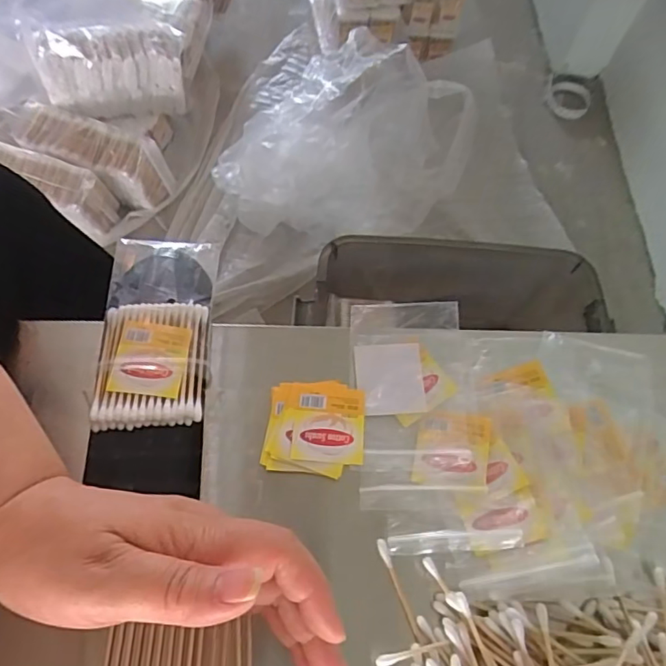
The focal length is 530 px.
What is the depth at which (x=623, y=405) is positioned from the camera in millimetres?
311

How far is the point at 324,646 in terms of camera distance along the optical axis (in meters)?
0.22

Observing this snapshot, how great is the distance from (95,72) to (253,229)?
0.33 metres

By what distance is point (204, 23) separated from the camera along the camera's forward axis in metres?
0.94

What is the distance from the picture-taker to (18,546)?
7.74 inches

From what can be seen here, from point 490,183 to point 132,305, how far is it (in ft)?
2.62

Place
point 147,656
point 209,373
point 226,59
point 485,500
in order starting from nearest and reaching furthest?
1. point 147,656
2. point 485,500
3. point 209,373
4. point 226,59

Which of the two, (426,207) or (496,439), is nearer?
(496,439)

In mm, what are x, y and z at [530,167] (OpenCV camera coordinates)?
(369, -310, 992)

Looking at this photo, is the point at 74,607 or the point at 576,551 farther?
the point at 576,551

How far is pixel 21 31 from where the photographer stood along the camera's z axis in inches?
30.23

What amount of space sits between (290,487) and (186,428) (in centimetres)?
6.6

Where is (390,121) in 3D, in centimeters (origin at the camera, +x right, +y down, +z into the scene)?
(8.6, -31.8, 79.6)

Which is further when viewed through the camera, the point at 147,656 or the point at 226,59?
the point at 226,59

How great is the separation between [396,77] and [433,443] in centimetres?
59.9

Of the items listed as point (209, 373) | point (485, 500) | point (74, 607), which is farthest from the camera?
point (209, 373)

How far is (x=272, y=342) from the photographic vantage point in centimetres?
32.2

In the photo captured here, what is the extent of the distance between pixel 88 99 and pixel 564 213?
2.672 ft

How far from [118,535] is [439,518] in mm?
158

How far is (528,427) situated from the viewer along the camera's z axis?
11.89 inches

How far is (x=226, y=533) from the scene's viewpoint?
0.695 feet

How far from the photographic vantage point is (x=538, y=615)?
0.831 feet

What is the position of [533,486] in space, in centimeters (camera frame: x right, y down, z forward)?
(10.7, 8.2, 28.3)
